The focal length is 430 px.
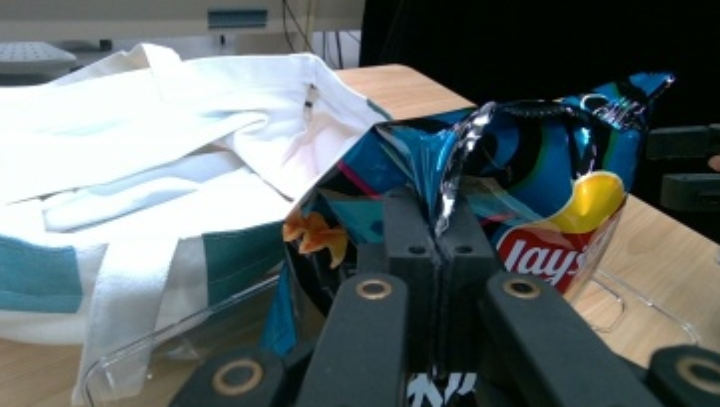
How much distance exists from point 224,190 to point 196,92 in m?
0.086

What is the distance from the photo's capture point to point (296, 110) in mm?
388

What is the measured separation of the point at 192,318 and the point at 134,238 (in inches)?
1.95

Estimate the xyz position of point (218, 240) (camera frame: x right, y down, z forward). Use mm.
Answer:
(-62, 16, 194)

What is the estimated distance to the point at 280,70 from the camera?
1.215 feet

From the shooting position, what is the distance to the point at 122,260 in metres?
0.168

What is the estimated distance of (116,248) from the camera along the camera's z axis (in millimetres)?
170

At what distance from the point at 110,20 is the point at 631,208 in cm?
142.8

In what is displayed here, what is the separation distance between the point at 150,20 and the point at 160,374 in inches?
54.50

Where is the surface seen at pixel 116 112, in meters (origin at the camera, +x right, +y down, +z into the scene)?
(-0.194, -0.073, 0.350)

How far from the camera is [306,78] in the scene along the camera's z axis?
14.61 inches

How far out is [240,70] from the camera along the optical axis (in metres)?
0.368

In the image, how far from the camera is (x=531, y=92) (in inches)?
52.25

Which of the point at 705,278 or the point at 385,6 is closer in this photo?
the point at 705,278

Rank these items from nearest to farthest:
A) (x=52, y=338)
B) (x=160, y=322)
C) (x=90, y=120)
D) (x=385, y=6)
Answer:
(x=160, y=322) → (x=52, y=338) → (x=90, y=120) → (x=385, y=6)

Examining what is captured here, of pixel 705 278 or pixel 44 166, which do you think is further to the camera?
pixel 705 278

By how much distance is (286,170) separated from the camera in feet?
1.283

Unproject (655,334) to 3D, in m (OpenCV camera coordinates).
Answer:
(0.233, 0.103, 0.333)

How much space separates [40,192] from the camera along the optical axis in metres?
0.307

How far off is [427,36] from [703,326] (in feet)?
4.532

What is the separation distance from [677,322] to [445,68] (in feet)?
4.630

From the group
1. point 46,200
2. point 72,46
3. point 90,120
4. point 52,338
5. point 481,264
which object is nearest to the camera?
point 481,264

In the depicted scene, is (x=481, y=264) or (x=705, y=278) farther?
(x=705, y=278)
